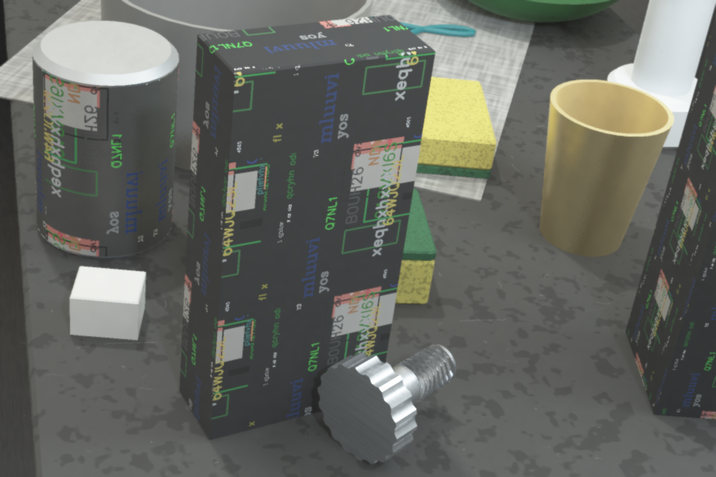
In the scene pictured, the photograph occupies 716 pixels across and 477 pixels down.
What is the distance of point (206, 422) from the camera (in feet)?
1.849

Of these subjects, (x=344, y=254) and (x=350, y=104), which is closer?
(x=350, y=104)

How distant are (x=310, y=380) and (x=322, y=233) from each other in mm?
81

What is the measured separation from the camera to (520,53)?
3.203 ft

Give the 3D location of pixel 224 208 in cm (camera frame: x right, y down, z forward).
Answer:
(-5.3, -1.2, 50.0)

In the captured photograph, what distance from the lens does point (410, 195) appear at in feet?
1.784

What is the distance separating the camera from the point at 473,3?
102.7 centimetres

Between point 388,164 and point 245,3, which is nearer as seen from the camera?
point 388,164

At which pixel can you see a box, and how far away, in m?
(295, 210), 0.517 m

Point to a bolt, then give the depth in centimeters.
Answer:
[380,399], 54.0 centimeters

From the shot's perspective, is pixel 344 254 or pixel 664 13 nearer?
pixel 344 254

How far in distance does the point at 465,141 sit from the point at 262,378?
0.277 m

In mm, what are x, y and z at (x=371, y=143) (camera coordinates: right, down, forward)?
(6, -39, 517)

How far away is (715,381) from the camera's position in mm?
606

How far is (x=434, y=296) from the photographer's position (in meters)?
0.683

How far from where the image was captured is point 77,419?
56.7 cm

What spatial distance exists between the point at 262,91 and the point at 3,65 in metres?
0.433

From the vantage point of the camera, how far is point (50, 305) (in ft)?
2.087

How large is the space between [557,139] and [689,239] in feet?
0.454
